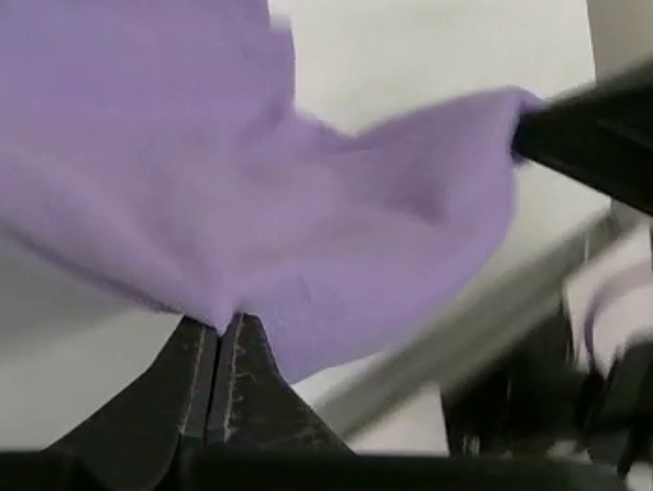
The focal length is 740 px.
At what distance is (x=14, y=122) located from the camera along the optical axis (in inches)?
10.28

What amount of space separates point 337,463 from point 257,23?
36.5 centimetres

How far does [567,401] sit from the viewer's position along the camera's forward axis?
52.0cm

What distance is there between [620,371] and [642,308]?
0.32m

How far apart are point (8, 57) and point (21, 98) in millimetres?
17

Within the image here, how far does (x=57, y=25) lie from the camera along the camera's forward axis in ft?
0.94

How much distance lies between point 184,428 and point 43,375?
0.772 feet

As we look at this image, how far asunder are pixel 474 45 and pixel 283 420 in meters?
0.50

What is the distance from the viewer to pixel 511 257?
23.01 inches

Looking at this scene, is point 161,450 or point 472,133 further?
point 472,133

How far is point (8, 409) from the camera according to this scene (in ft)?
0.93

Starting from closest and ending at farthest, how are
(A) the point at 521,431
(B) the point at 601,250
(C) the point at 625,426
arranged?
(C) the point at 625,426 < (A) the point at 521,431 < (B) the point at 601,250

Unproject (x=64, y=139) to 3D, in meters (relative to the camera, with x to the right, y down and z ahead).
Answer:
(-0.100, -0.040, 0.272)

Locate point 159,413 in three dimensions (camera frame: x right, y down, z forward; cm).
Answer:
(-2.1, 2.1, 9.0)

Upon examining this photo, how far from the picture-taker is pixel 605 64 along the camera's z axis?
0.74 metres

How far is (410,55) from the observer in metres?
0.49

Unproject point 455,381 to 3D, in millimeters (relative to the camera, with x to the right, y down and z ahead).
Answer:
(90, 96, 529)

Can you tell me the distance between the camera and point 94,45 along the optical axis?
0.30m

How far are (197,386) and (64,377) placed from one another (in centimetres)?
22.6

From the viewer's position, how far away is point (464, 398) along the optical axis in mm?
537

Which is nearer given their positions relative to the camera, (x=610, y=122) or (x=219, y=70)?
(x=610, y=122)

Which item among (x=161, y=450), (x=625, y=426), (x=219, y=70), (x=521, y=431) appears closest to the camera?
(x=161, y=450)

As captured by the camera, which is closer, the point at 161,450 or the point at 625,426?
the point at 161,450
